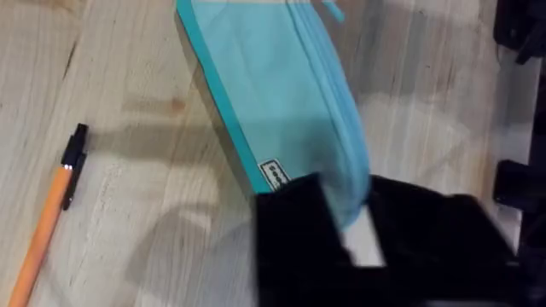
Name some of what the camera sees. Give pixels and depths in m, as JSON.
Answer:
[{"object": "orange pen", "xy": [47, 217], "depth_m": 0.222}]

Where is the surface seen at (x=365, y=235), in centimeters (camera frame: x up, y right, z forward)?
(-7.1, 8.5, 27.8)

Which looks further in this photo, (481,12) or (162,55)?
(481,12)

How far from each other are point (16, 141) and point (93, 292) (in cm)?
12.4

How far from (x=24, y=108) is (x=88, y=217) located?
0.09 m

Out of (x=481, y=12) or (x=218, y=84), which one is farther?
(x=481, y=12)

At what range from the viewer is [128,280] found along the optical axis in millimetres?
238

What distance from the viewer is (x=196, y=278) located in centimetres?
24.9

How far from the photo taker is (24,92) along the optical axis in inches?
9.03

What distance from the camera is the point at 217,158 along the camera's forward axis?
0.848 ft

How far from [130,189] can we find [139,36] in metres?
0.12

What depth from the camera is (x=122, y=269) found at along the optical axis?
237 millimetres

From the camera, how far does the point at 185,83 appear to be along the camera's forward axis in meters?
0.26

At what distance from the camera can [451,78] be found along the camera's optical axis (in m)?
0.32

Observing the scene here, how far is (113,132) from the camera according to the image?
242mm

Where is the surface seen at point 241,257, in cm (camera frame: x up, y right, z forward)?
(-8.4, -2.4, 25.8)

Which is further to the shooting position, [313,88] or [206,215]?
[206,215]

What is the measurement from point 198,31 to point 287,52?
3.56 inches
